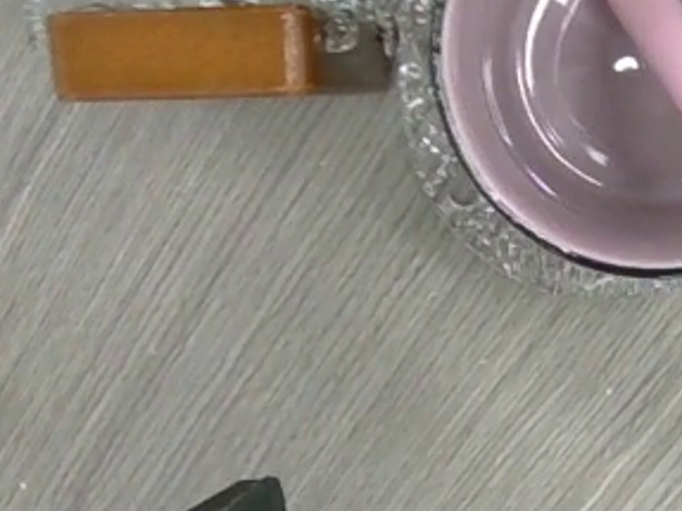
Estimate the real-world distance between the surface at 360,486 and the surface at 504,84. ~15.6 cm
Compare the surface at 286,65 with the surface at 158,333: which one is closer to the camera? The surface at 286,65
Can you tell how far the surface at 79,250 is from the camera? ~33.8 cm
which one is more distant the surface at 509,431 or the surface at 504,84 The surface at 509,431
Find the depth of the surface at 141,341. ~33.8 cm
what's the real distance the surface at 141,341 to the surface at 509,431 ~11.8 cm
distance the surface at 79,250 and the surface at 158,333 ~3.4 cm
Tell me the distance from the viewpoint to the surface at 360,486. ~32.8 cm
